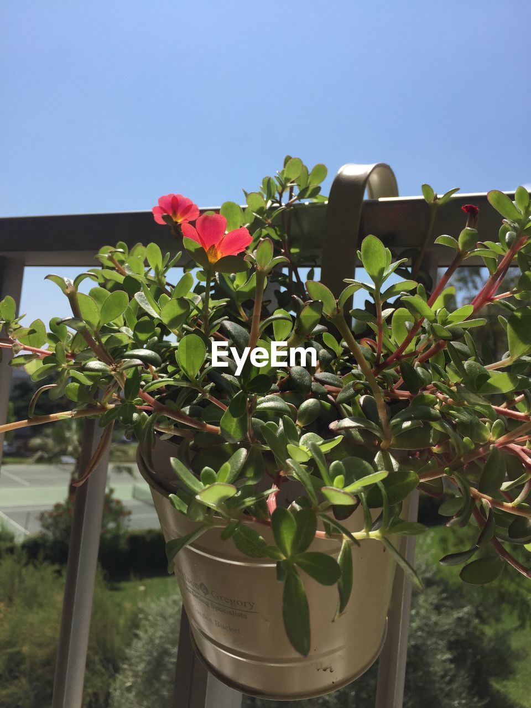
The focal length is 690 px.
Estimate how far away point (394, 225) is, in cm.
56.8
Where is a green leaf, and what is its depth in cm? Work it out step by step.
Position in the image: (296, 613)
Edge pixels: (290, 568), (303, 655)
Span in the image = sqrt((303 - 290)^2 + (655 - 568)^2) = 88 px
Physical span ≈ 3.8 cm
Distance from the camera = focal length * physical span / span in the image = 690 * 3.8 / 88 = 29.8 cm
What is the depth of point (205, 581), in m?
0.40
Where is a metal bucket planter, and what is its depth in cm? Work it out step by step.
Position in the image: (255, 607)
Edge pixels: (139, 467), (370, 664)
Span in the image = sqrt((370 - 139)^2 + (664 - 467)^2) = 304 px
Physical span ≈ 17.8 cm
Distance from the camera = focal length * physical span / span in the image = 690 * 17.8 / 304 = 40.4 cm
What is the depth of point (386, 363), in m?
0.41
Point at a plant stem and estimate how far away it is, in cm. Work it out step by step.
Position in the image: (367, 375)
Edge pixels: (339, 313), (390, 443)
Span in the image = sqrt((390 - 339)^2 + (443 - 313)^2) = 140 px
Physical span ≈ 7.4 cm
Distance from the camera = focal length * physical span / span in the image = 690 * 7.4 / 140 = 36.5 cm
